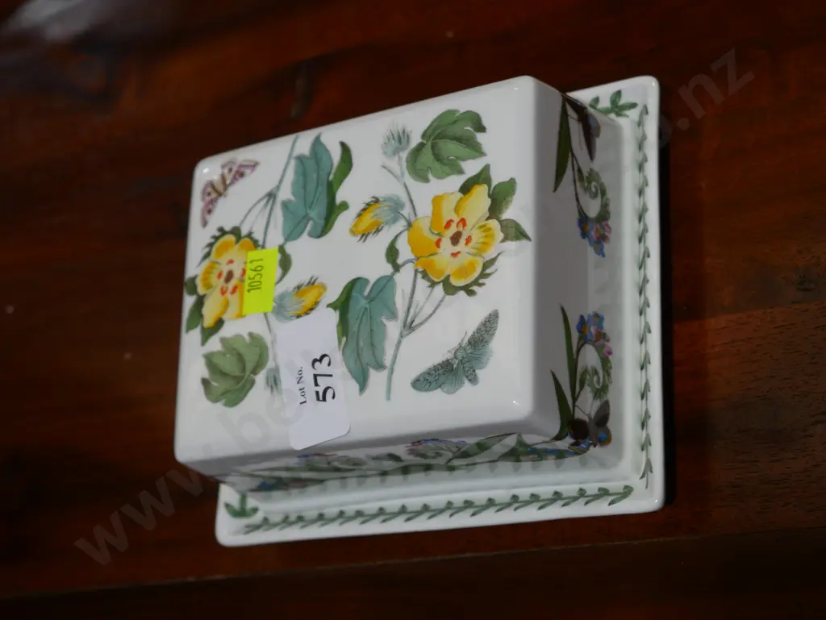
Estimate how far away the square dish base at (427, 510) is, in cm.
62.1
